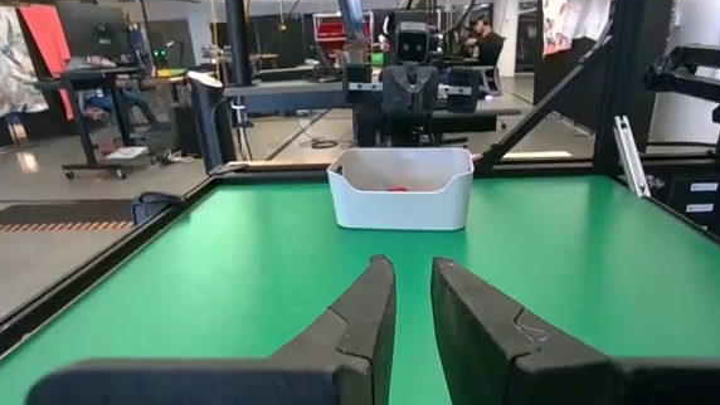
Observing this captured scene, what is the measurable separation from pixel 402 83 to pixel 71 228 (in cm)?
310.1

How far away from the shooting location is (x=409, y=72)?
54.4 centimetres

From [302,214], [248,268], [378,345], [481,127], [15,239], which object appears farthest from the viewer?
[15,239]

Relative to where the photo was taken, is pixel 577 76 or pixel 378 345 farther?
pixel 577 76

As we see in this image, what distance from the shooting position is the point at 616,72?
25.99 inches

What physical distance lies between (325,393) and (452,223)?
1.716 ft

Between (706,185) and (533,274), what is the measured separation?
51.9 cm

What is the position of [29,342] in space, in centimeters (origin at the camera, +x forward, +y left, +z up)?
(38.7, 30.7, -13.0)

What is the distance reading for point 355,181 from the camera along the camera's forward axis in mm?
699

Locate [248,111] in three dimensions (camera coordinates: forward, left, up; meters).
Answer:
(1.146, 0.309, 0.254)

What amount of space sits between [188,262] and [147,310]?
102 mm

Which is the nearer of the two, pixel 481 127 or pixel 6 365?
pixel 6 365

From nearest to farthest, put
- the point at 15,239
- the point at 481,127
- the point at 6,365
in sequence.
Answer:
the point at 6,365 → the point at 481,127 → the point at 15,239

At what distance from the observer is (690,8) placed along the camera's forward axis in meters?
3.117

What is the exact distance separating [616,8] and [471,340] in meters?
0.769

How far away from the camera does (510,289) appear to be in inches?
16.13

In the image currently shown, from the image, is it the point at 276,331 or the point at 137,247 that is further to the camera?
the point at 137,247

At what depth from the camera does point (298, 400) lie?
0.119ft

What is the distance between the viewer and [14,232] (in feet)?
9.296

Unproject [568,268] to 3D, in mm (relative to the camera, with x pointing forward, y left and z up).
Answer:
(441, -231, -73)

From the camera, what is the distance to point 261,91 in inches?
43.54

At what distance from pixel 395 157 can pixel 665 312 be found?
41.8cm

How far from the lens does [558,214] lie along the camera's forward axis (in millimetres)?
575
